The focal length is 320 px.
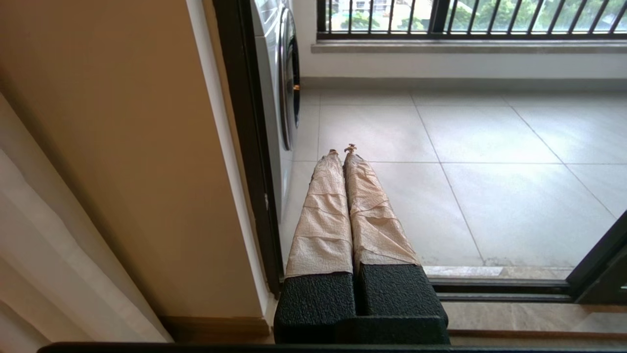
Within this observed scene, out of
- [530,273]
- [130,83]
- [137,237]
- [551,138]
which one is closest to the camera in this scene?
[130,83]

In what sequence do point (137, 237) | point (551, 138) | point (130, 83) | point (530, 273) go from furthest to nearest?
point (551, 138), point (530, 273), point (137, 237), point (130, 83)

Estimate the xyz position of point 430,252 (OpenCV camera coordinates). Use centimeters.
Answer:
(43.3, 27.1, 117.4)

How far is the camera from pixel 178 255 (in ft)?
2.359

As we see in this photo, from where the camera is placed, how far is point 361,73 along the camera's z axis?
208.0 cm

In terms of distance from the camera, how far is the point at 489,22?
1970mm

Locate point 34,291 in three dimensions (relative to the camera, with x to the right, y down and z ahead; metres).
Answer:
(-0.447, 0.181, 0.509)

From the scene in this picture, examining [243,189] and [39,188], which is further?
[243,189]

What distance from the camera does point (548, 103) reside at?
195.2 centimetres

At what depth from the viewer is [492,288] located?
1.036 m

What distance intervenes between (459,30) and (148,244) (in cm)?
213.0

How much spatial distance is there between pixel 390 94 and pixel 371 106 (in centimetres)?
20.7

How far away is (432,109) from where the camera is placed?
1.937 meters

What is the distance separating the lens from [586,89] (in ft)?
6.786

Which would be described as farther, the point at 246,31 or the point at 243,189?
the point at 243,189

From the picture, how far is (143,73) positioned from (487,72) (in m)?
2.166

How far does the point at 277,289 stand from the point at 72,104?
0.707 metres

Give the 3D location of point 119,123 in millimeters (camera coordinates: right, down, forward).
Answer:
(-307, -88, 502)

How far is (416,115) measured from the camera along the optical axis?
74.32 inches

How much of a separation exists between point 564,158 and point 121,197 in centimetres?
187.4

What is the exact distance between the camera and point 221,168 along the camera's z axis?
0.552 m

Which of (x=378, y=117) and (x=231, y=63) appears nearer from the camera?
(x=231, y=63)

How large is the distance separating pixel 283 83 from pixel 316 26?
114.7 centimetres
